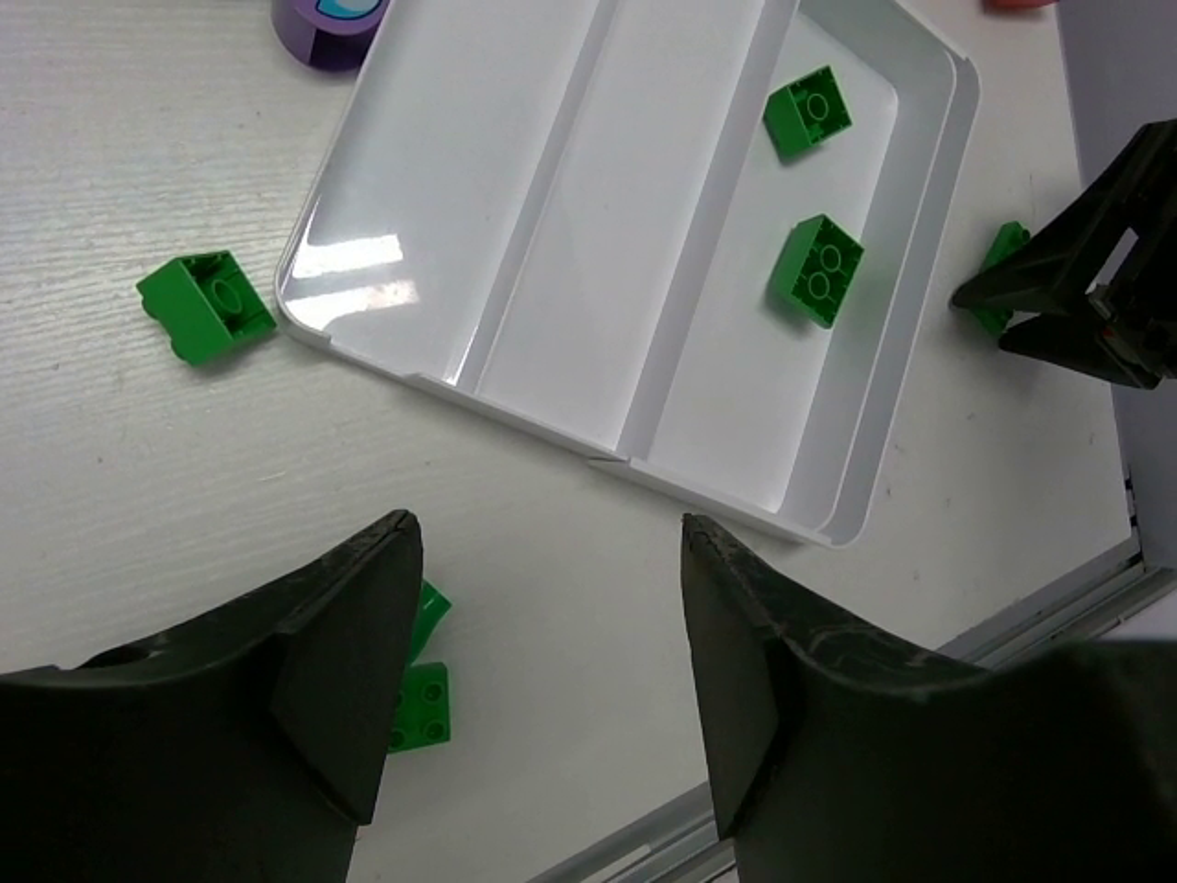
The real-world distance between the green brick at (815, 267) and the white tray at (554, 206) is approximately 13.6 centimetres.
For the green lego at (197, 295) versus the green brick at (815, 267), closer to the camera is the green lego.
For the green brick at (815, 267), the width is 3.9 centimetres.
By my estimate, the white tray is 32.1 centimetres from the camera.
